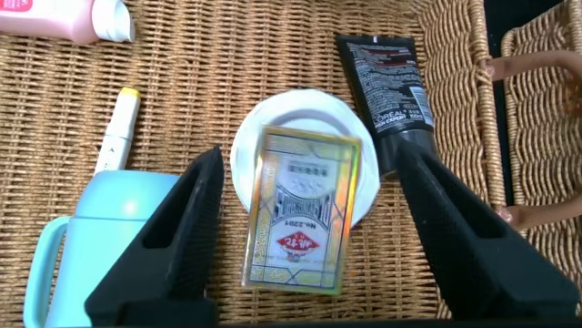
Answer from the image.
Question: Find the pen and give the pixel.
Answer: column 115, row 128

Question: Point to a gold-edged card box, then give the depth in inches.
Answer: column 300, row 214, 6.9 in

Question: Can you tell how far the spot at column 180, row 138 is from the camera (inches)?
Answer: 8.8 in.

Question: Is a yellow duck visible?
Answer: No.

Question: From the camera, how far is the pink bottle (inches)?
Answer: 7.6 in.

